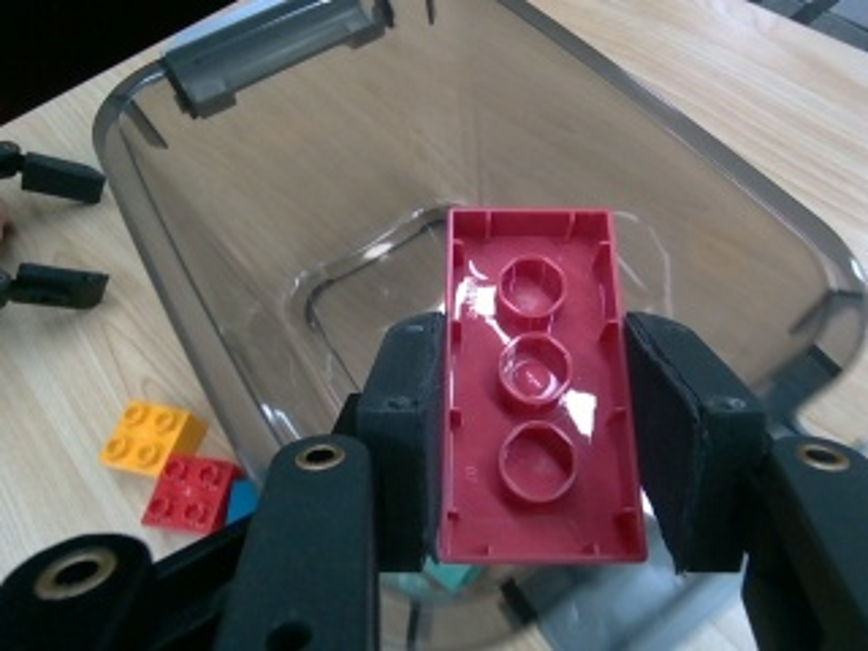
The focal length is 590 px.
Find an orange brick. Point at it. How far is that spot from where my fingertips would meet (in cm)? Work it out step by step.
Where the fingertips would meet: at (533, 370), depth ≈ 11.2 cm
Orange brick: at (158, 429), depth ≈ 26.3 cm
Ahead = object depth − fingertip depth = 26.3 − 11.2 = 15.1 cm
Right of the fingertips ≈ -15.6 cm
Down from the fingertips ≈ 3.8 cm
Total distance = √(ahead² + right² + down²) = √(15.1² + (-15.6)² + 3.8²) = 22.0 cm
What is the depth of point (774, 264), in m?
0.176
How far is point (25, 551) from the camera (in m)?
0.261
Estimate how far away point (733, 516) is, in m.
0.073
